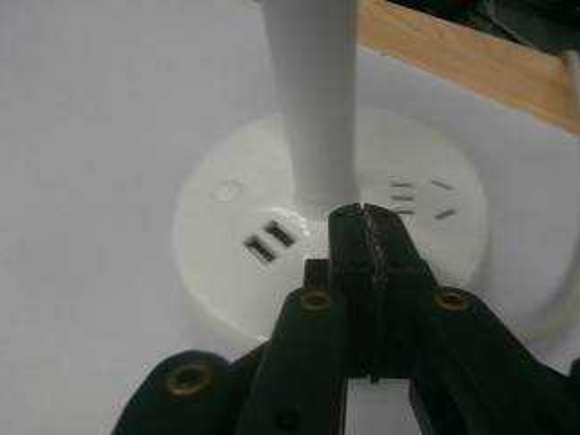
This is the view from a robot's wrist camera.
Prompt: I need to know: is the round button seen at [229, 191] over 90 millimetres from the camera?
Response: Yes

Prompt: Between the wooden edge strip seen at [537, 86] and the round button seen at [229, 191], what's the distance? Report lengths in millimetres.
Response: 227

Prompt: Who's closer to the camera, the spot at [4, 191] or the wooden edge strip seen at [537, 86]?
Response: spot at [4, 191]

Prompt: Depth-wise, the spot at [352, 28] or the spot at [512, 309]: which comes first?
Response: spot at [352, 28]

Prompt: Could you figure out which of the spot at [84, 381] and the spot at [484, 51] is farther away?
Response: spot at [484, 51]

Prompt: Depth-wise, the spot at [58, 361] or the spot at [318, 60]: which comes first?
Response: spot at [318, 60]

